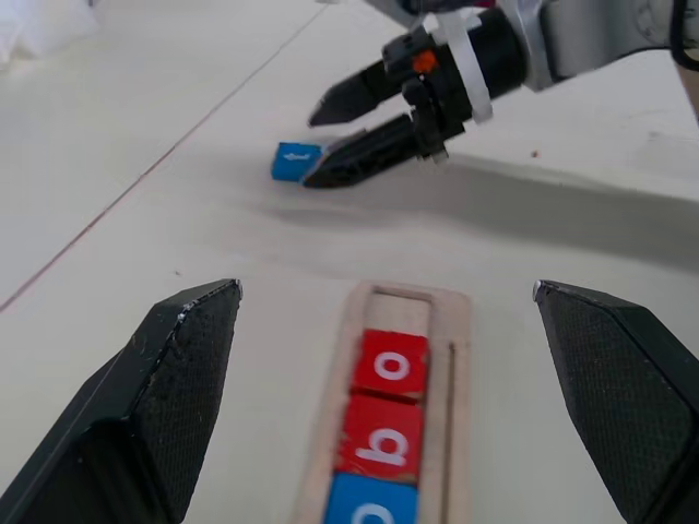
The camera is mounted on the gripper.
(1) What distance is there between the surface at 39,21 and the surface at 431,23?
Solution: About 0.384m, straight-line.
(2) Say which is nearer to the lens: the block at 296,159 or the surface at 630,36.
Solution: The surface at 630,36, by the look of it.
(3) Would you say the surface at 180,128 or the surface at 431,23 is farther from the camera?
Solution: The farther one is the surface at 180,128.
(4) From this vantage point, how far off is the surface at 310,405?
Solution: Roughly 0.190m from the viewpoint.
